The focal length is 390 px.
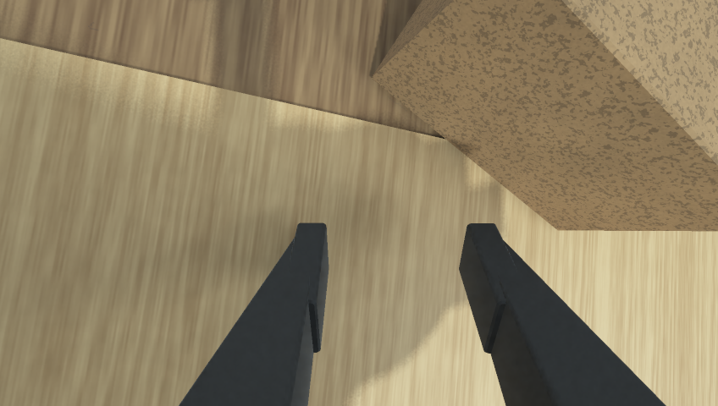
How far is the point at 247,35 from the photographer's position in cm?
11.7

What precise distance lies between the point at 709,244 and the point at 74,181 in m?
0.26

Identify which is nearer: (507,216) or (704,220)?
(704,220)

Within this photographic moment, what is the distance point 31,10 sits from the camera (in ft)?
0.32

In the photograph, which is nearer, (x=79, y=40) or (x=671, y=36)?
(x=671, y=36)

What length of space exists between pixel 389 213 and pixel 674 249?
0.14 meters

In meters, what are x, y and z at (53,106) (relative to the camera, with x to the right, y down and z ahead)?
(-0.076, -0.024, 0.097)

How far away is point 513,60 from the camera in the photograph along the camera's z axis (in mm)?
90

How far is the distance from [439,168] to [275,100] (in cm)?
6.0

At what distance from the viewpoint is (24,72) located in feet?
0.31

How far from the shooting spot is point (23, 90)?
95 millimetres

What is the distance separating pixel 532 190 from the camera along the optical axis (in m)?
0.14

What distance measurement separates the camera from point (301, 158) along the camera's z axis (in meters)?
0.12

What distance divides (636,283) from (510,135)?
0.350 ft

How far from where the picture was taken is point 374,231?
0.412 feet

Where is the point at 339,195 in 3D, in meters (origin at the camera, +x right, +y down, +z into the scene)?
(-0.006, -0.002, 0.122)

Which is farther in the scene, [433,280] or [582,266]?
[582,266]

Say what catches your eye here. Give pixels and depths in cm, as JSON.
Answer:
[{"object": "box", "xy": [574, 103], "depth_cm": 9.2}]
